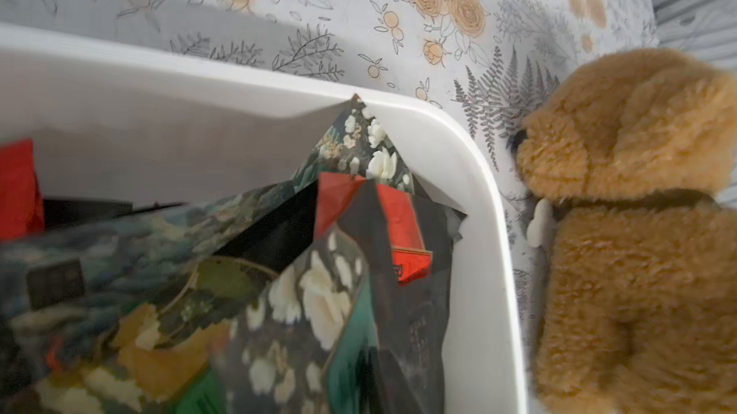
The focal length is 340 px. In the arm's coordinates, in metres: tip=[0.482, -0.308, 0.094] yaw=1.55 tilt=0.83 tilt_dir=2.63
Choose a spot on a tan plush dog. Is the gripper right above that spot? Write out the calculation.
Tan plush dog: at (655, 235)
Spot straight below the gripper: (254, 324)
Gap right in the image ≈ 0.227 m
Gap up in the image ≈ 0.042 m
Image right, in the arm's axes = (cos(yaw), sin(yaw)) = (cos(1.55), sin(1.55)) = (0.021, 1.000)
Image up, in the arm's axes = (-sin(yaw), cos(yaw)) = (-1.000, 0.021)
Move = gap right × image right + gap up × image up = 0.227 × (0.021, 1.000) + 0.042 × (-1.000, 0.021) = (-0.037, 0.228) m
Target = tip + move = (0.482, -0.308) + (-0.037, 0.228) = (0.445, -0.080) m
Distance to move = √((-0.037)² + 0.228²) = 0.231 m
Lined up (within 0.02 m)? 0.231 ≥ 0.02, so no
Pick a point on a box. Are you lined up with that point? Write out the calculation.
Box: at (496, 235)
Spot straight below the gripper: (254, 324)
Gap right in the image ≈ 0.093 m
Gap up in the image ≈ 0.038 m
Image right, in the arm's axes = (cos(yaw), sin(yaw)) = (cos(1.55), sin(1.55)) = (0.021, 1.000)
Image up, in the arm's axes = (-sin(yaw), cos(yaw)) = (-1.000, 0.021)
Move = gap right × image right + gap up × image up = 0.093 × (0.021, 1.000) + 0.038 × (-1.000, 0.021) = (-0.036, 0.094) m
Target = tip + move = (0.482, -0.308) + (-0.036, 0.094) = (0.446, -0.214) m
Distance to move = √((-0.036)² + 0.094²) = 0.101 m
Lined up (within 0.02 m)? 0.101 ≥ 0.02, so no
